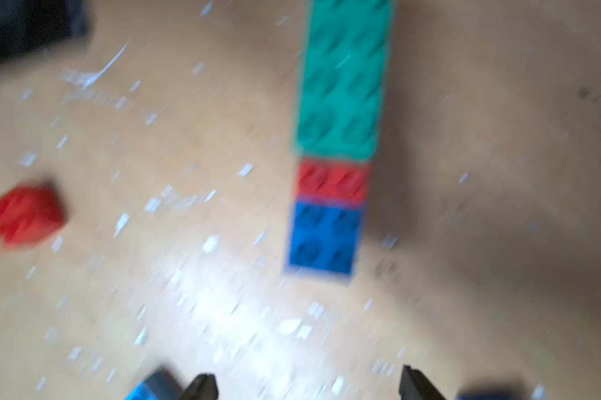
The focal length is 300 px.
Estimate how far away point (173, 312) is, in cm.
20.3
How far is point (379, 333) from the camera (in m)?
0.18
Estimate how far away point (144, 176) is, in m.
0.21
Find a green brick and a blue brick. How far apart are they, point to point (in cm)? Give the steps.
Green brick: at (346, 57), depth ≈ 11.2 cm
Blue brick: at (326, 227), depth ≈ 13.1 cm
Difference in the image plane ≈ 6.1 cm
Depth difference = 13.1 - 11.2 = 1.9 cm
Total distance = sqrt(difference in the image plane^2 + depth difference^2) = sqrt(6.1^2 + 1.9^2) = 6.4 cm
